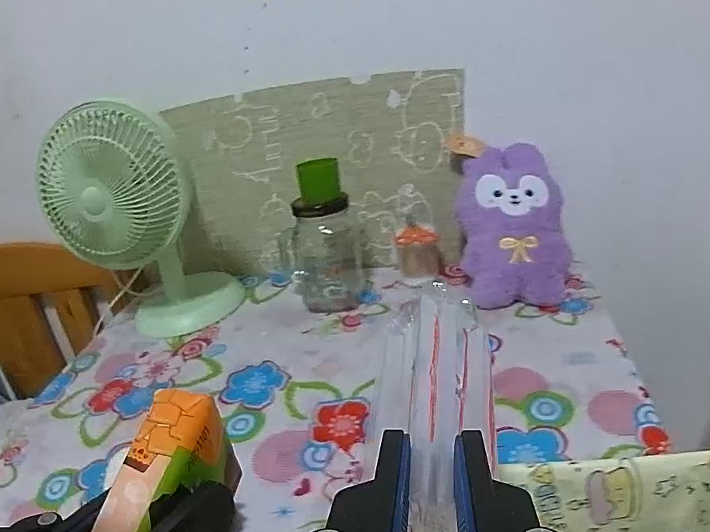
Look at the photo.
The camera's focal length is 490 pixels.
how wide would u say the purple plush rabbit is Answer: ~12.3 centimeters
